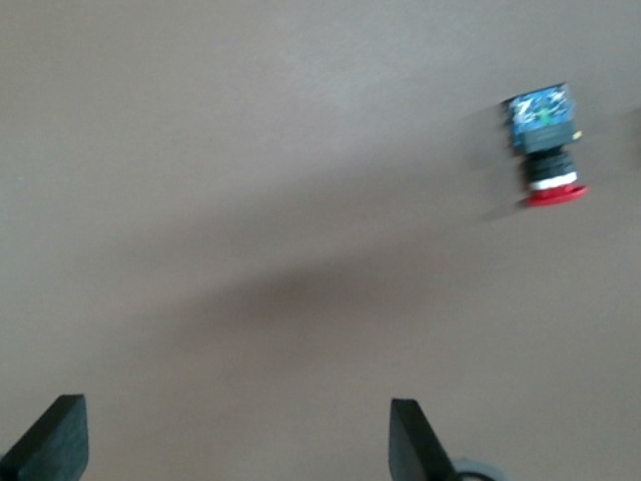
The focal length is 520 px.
Question: Forward distance along the gripper's pointing direction, fingertips to the red-capped button at pixel column 548, row 147, in centimetres?
Answer: 19.0 centimetres

Question: From the jaws, how far left or right is the red-capped button at pixel column 548, row 147, in centimetres?
Answer: right by 19.4 centimetres

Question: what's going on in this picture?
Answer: a gripper's two dark fingers are over a plain greyish surface, with a small part that has a blue body and a red end lying toward the upper right.

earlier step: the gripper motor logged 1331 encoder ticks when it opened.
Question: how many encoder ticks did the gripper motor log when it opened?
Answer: it logged 1331 encoder ticks.

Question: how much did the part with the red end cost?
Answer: can't tell from the photo.

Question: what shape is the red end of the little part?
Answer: it looks round and flat, like a disc.

